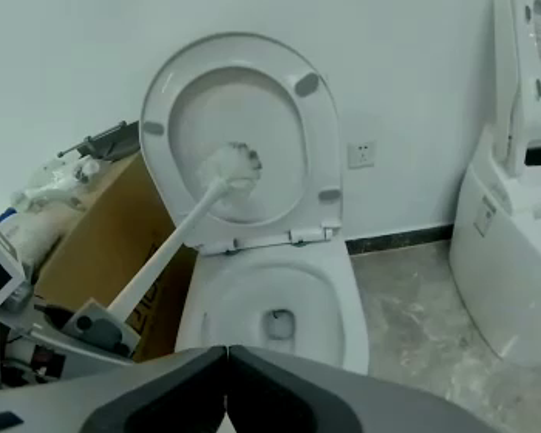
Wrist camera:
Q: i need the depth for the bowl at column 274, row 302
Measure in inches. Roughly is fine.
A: approx. 24 in
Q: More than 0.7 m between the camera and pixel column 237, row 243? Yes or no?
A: no
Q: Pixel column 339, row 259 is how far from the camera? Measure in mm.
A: approx. 492 mm
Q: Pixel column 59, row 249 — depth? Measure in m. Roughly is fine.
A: approx. 0.27 m
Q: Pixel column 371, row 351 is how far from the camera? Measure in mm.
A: approx. 668 mm
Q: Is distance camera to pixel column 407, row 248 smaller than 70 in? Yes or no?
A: yes
